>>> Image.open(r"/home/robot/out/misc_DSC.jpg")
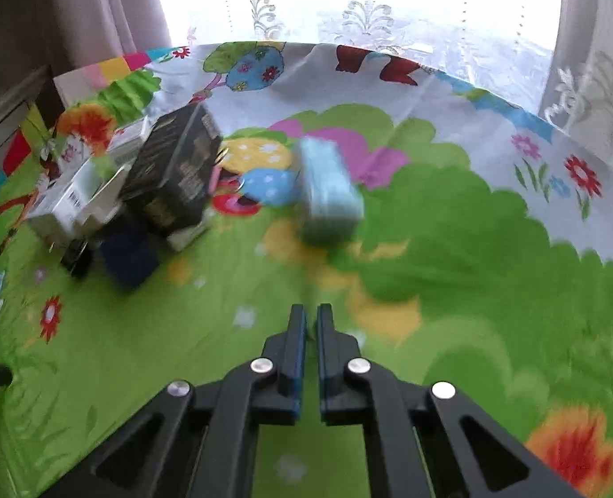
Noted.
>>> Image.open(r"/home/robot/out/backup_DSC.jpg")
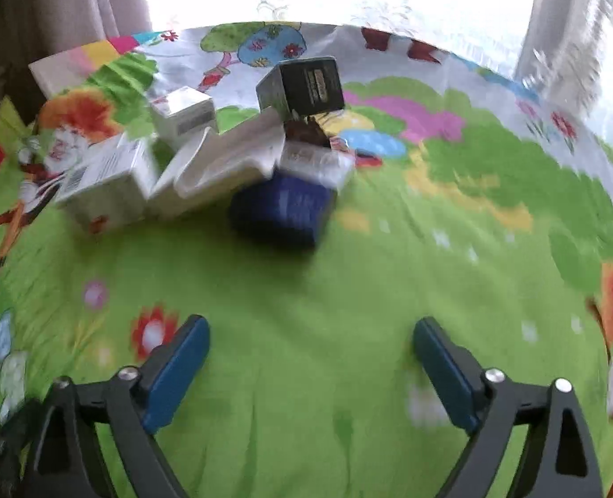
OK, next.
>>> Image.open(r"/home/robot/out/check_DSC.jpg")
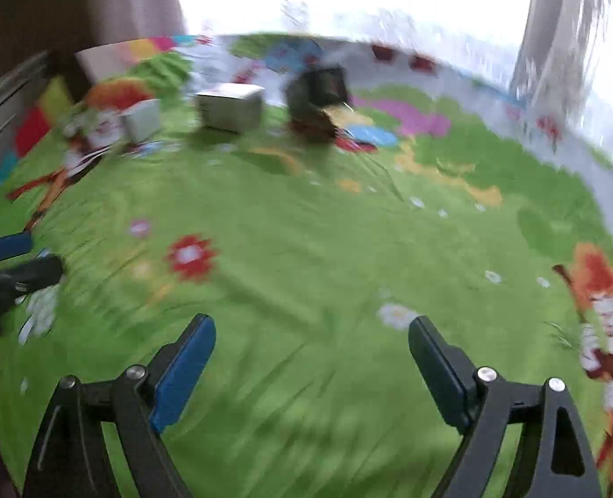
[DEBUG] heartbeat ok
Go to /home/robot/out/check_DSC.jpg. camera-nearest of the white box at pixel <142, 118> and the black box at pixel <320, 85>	The black box.
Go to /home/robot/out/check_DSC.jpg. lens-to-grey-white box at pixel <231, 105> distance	23.2 cm.
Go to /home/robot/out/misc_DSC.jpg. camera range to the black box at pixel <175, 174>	12.8 cm.
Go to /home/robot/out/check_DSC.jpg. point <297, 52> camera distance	34.6 cm.
